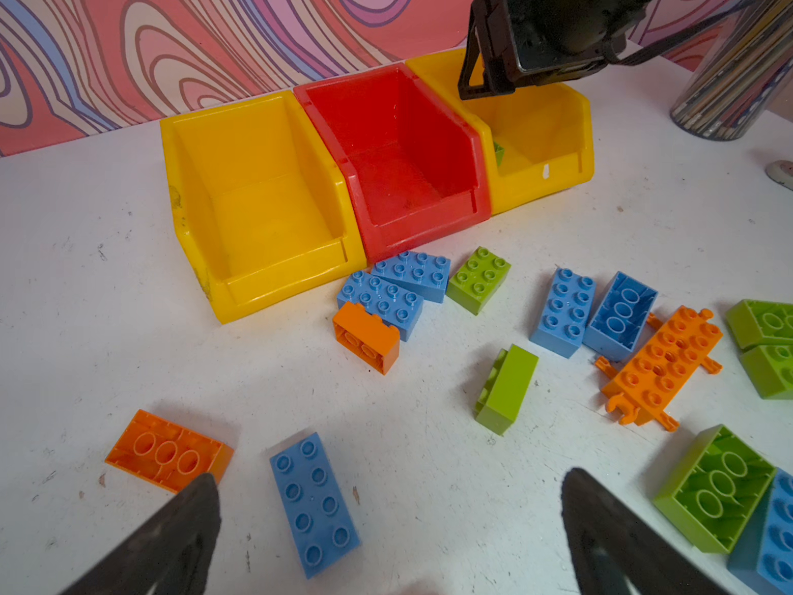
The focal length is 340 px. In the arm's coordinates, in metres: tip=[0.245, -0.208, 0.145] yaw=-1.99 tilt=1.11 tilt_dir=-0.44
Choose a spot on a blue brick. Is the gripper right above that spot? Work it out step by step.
Blue brick: at (322, 527)
Going straight down, the gripper lands at: (377, 536)
Gap right in the image: about -0.031 m
Gap up in the image: about 0.004 m
Image right, in the arm's axes = (cos(yaw), sin(yaw)) = (cos(-1.99), sin(-1.99)) = (-0.407, -0.913)
Image up, in the arm's axes = (-sin(yaw), cos(yaw)) = (0.913, -0.407)
Move = gap right * image right + gap up * image up = -0.031 * (-0.407, -0.913) + 0.004 * (0.913, -0.407) = (0.016, 0.027) m
New position = tip + move = (0.245, -0.208) + (0.016, 0.027) = (0.261, -0.181) m
Distance to move = sqrt(0.016^2 + 0.027^2) = 0.031 m
Lined up (within 0.02 m)? 0.031 >= 0.02, so no
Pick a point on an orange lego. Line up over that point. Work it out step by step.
Orange lego: at (163, 452)
Going straight down, the gripper lands at: (377, 536)
Gap right in the image: about -0.135 m
Gap up in the image: about 0.042 m
Image right, in the arm's axes = (cos(yaw), sin(yaw)) = (cos(-1.99), sin(-1.99)) = (-0.407, -0.913)
Image up, in the arm's axes = (-sin(yaw), cos(yaw)) = (0.913, -0.407)
Move = gap right * image right + gap up * image up = -0.135 * (-0.407, -0.913) + 0.042 * (0.913, -0.407) = (0.093, 0.106) m
New position = tip + move = (0.245, -0.208) + (0.093, 0.106) = (0.338, -0.102) m
Distance to move = sqrt(0.093^2 + 0.106^2) = 0.141 m
Lined up to begin with (within 0.02 m)? 0.141 >= 0.02, so no
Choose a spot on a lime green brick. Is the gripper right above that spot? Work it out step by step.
Lime green brick: at (709, 497)
Going straight down, the gripper lands at: (377, 536)
Gap right in the image: about 0.190 m
Gap up in the image: about 0.015 m
Image right, in the arm's axes = (cos(yaw), sin(yaw)) = (cos(-1.99), sin(-1.99)) = (-0.407, -0.913)
Image up, in the arm's axes = (-sin(yaw), cos(yaw)) = (0.913, -0.407)
Move = gap right * image right + gap up * image up = 0.190 * (-0.407, -0.913) + 0.015 * (0.913, -0.407) = (-0.064, -0.180) m
New position = tip + move = (0.245, -0.208) + (-0.064, -0.180) = (0.181, -0.388) m
Distance to move = sqrt((-0.064)^2 + (-0.180)^2) = 0.191 m
Lined up (within 0.02 m)? 0.191 >= 0.02, so no
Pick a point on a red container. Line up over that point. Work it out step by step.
Red container: at (403, 147)
Going straight down, the gripper lands at: (377, 536)
Gap right in the image: about 0.029 m
Gap up in the image: about 0.357 m
Image right, in the arm's axes = (cos(yaw), sin(yaw)) = (cos(-1.99), sin(-1.99)) = (-0.407, -0.913)
Image up, in the arm's axes = (-sin(yaw), cos(yaw)) = (0.913, -0.407)
Move = gap right * image right + gap up * image up = 0.029 * (-0.407, -0.913) + 0.357 * (0.913, -0.407) = (0.314, -0.172) m
New position = tip + move = (0.245, -0.208) + (0.314, -0.172) = (0.559, -0.380) m
Distance to move = sqrt(0.314^2 + (-0.172)^2) = 0.358 m
Lined up to begin with (within 0.02 m)? 0.358 >= 0.02, so no
